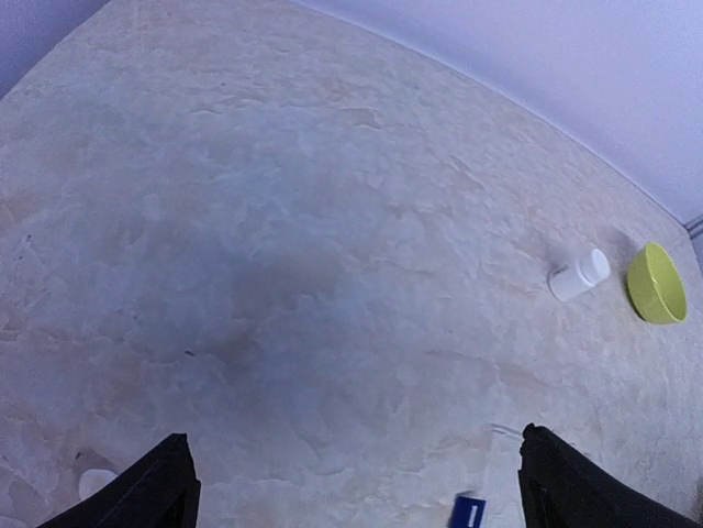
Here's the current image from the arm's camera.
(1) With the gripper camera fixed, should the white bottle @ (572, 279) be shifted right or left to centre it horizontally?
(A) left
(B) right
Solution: (A) left
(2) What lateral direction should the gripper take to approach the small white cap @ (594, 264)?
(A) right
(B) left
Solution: (A) right
